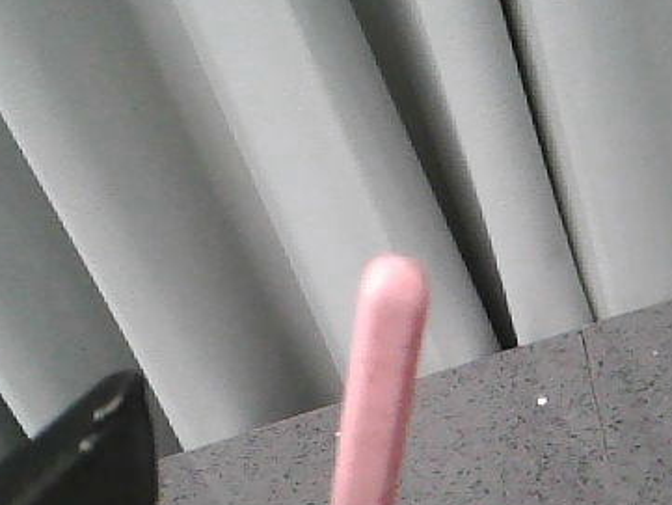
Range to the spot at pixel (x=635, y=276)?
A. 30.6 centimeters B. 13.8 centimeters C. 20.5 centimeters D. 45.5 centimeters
D
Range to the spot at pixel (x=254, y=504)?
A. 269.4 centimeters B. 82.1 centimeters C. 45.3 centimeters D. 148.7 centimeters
C
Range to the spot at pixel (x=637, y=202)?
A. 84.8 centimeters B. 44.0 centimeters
B
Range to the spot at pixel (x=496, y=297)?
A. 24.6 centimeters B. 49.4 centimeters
B
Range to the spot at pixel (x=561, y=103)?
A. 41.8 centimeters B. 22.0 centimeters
A
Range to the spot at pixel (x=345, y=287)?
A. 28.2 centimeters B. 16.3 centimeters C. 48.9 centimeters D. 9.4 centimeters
C
